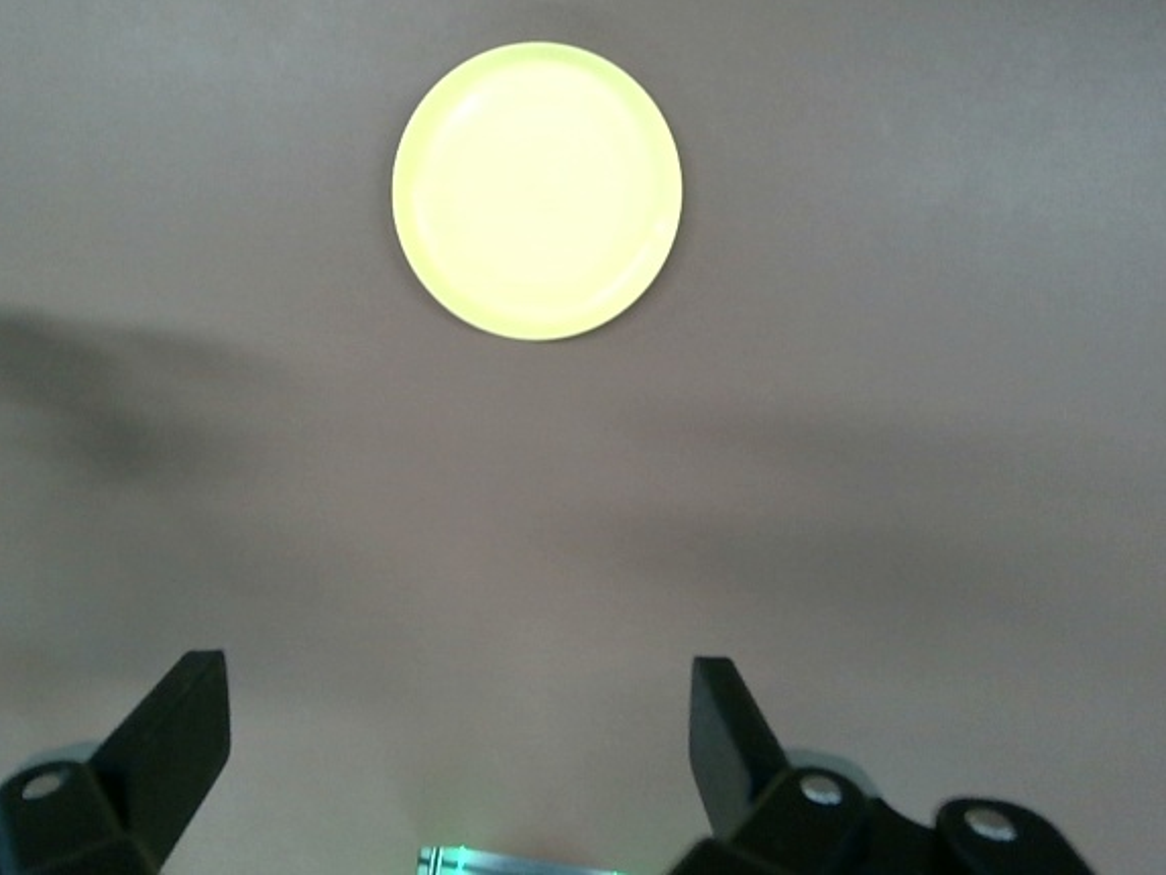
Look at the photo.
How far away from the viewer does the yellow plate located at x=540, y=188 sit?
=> It's about 51.3 centimetres away.
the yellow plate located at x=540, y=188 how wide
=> Close to 18.7 centimetres.
